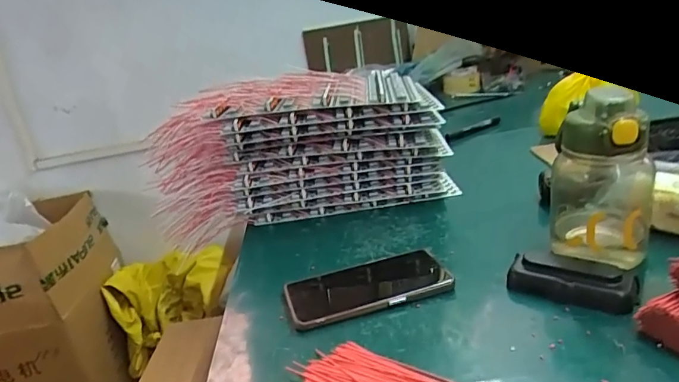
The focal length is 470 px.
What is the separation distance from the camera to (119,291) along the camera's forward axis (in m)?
1.334

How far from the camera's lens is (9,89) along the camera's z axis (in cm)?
126.5

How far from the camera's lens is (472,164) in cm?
81.4

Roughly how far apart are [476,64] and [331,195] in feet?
1.935

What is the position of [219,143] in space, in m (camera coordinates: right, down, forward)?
(-0.165, -0.065, 0.654)

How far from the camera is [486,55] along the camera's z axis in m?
1.038

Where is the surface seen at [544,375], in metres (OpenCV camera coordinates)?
(0.154, 0.138, 0.356)

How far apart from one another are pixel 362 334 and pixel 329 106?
31.0cm

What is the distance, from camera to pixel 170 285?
4.711 feet

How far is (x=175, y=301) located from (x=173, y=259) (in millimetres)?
127

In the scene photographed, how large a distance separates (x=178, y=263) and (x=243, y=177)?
88.1 cm

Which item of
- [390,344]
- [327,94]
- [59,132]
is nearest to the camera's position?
[390,344]

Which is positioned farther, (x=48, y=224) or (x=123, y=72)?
(x=48, y=224)

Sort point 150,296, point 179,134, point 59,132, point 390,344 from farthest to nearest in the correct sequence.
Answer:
point 150,296 → point 59,132 → point 179,134 → point 390,344

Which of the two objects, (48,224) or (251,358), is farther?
(48,224)

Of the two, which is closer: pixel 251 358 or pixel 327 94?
pixel 251 358

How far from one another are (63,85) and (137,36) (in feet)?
1.217

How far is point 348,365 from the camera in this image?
0.382 meters

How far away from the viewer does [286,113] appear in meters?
0.603

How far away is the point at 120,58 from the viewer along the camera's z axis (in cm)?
108.7

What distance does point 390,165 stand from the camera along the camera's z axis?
24.91 inches

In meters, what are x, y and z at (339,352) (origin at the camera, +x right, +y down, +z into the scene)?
(0.000, 0.136, 0.398)

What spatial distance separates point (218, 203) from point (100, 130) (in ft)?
2.382
